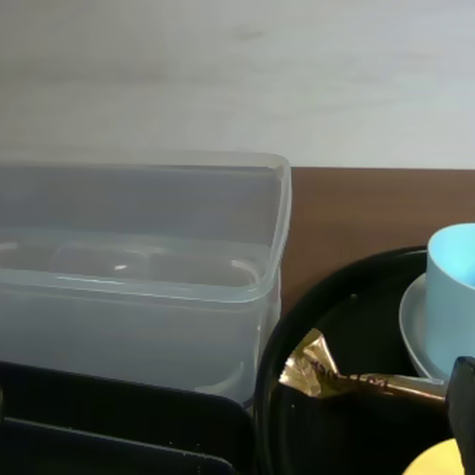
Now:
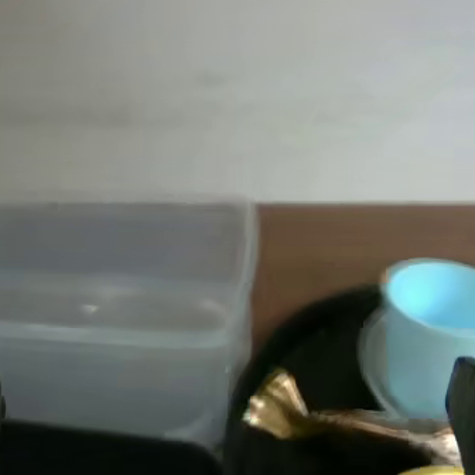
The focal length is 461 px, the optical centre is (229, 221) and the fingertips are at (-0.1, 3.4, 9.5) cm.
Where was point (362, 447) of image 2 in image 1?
[396, 406]
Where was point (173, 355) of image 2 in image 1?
[206, 309]
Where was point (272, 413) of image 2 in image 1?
[302, 372]
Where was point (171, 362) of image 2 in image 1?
[204, 316]
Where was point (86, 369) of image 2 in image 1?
[120, 321]
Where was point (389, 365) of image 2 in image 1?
[428, 329]
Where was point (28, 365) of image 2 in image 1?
[63, 316]
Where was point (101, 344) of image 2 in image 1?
[135, 295]
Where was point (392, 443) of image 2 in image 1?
[427, 405]
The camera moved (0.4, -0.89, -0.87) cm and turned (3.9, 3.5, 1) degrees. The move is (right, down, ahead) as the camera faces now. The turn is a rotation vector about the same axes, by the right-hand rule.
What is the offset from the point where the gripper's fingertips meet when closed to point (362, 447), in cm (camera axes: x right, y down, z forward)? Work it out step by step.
Same point in image 1: (396, 406)
Lens distortion: small
Corrected for the turn = (396, 406) rotated by (-3.9, -3.5, -1) degrees = (373, 436)
Parallax in x = 373 - 362 = 11 px
Pixels from centre = 373 - 229 = 144 px
Depth = (focal length * move right - pixels from centre * move ahead) / parallax = (461 * 0.4 - 144 * (-0.87)) / 11 = (184.4 - (-125.28)) / 11 = 309.68 / 11 = 28.2 cm
Right of the camera: about 8.2 cm
Down from the camera: about 13.9 cm
Offset = (right, down, depth) - fingertips = (8.2, 13.9, 28.2) - (-0.1, 3.4, 9.5) = (8.3, 10.5, 18.7) cm
Would the fingertips close on that exact spot? no
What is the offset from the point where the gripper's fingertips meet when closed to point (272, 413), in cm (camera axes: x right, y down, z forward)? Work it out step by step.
Same point in image 1: (302, 372)
Lens distortion: small
Corrected for the turn = (302, 372) rotated by (-3.9, -3.5, -1) degrees = (278, 405)
Parallax in y = 405 - 413 = -8 px, too small to triangulate
Depth by eye: about 29.8 cm
Right of the camera = (x - centre x) * depth / focal length = (272 - 229) * 29.8 / 461 = 2.8 cm
Down from the camera = (y - centre y) * depth / focal length = (413 - 221) * 29.8 / 461 = 12.4 cm
Offset = (right, down, depth) - fingertips = (2.8, 12.4, 29.8) - (-0.1, 3.4, 9.5) = (2.9, 9.0, 20.3) cm
Would the fingertips close on that exact spot? no
